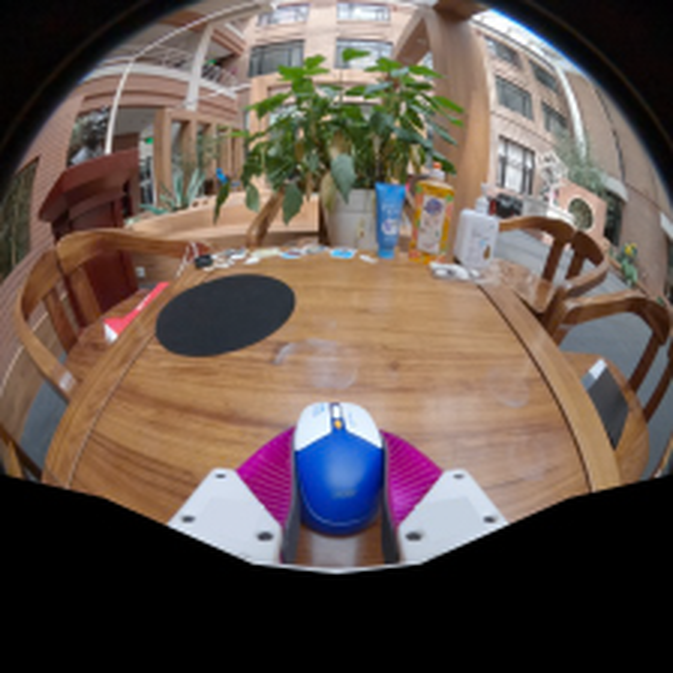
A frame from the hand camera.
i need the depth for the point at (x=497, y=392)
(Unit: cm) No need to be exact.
24 cm.
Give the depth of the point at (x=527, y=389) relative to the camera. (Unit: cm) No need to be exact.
24 cm.
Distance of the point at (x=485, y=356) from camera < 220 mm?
No.
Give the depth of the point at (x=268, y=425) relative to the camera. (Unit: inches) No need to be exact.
8 in.
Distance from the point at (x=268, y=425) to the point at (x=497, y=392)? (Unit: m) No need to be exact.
0.23 m.
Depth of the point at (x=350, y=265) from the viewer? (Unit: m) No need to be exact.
0.49 m.
